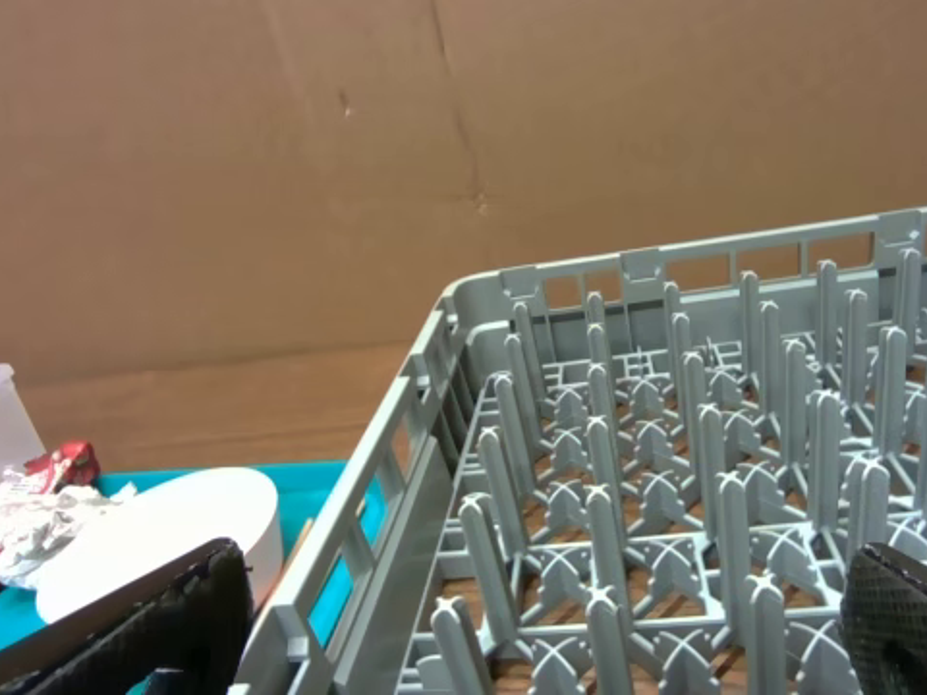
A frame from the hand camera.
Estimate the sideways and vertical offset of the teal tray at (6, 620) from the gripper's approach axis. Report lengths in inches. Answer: left by 12.7 in, down by 9.1 in
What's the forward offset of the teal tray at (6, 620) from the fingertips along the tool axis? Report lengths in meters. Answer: 0.194 m
